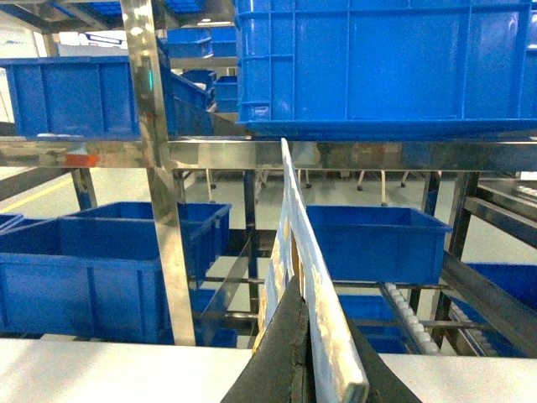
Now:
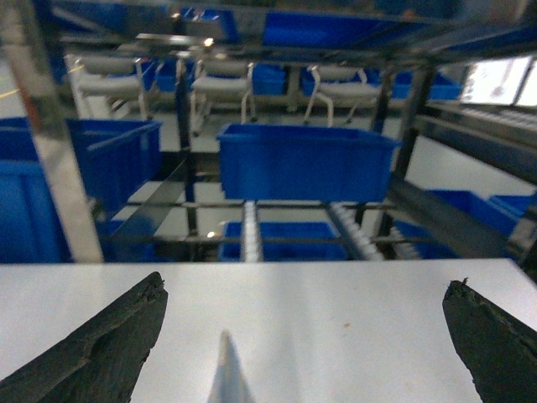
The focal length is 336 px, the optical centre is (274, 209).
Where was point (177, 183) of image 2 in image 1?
[244, 259]
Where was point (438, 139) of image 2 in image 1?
[491, 222]
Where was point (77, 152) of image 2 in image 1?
[188, 260]
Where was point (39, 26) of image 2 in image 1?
[177, 181]
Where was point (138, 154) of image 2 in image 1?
[213, 235]
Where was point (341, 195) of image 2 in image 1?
[396, 277]
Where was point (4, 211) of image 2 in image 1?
[124, 296]
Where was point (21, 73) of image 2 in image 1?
[161, 210]
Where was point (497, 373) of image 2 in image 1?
on the gripper
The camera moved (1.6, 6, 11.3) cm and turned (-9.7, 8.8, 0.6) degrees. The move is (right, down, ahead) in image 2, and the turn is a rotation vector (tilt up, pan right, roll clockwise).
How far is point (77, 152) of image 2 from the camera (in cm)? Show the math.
Match in image 1: (188, 260)
Lens distortion: small
Corrected for the turn = (188, 260) rotated by (9.7, -8.8, -0.6) degrees = (132, 205)
Disparity in x = 132 - 77 = 55 px
Pixels from centre = 132 - 274 = -142 px
Depth = (focal length * move right - pixels from centre * move ahead) / disparity = (336 * 1.6 - (-142) * 11.3) / 55 = (537.6 - (-1604.6)) / 55 = 2142.2 / 55 = 38.9 cm
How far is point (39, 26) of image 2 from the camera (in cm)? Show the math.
Match in image 1: (177, 181)
Lens distortion: small
Corrected for the turn = (177, 181) rotated by (9.7, -8.8, -0.6) degrees = (113, 120)
Disparity in y = 120 - 26 = 94 px
Pixels from centre = 120 - 209 = -89 px
Depth = (focal length * move down - pixels from centre * move ahead) / disparity = (336 * 6 - (-89) * 11.3) / 94 = (2016 - (-1005.7)) / 94 = 3021.7 / 94 = 32.1 cm
